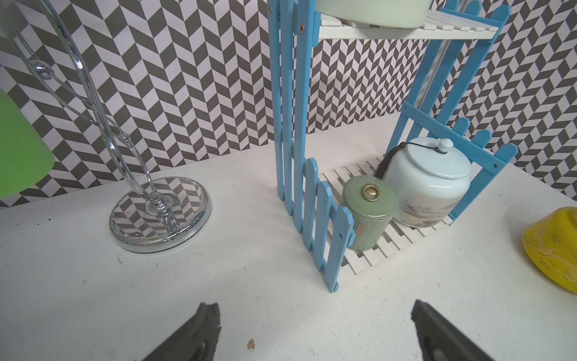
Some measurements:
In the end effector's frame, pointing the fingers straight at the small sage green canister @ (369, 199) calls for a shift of 9.1 centimeters right and 5.0 centimeters down.
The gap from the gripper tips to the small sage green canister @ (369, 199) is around 21.9 centimeters.
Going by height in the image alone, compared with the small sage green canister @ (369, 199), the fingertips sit lower.
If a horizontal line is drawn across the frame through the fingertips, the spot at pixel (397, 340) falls below it.
